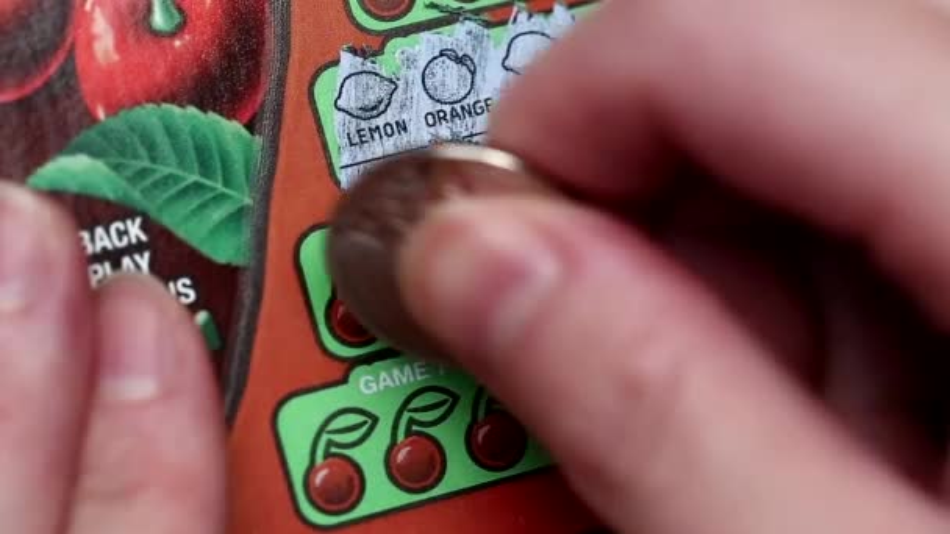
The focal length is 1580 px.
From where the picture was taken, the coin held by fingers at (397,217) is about 0.148 meters away.
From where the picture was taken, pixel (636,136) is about 0.161 meters away.
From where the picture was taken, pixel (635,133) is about 0.161 meters away.
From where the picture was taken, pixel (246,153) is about 0.171 meters away.
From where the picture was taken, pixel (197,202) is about 0.169 meters away.
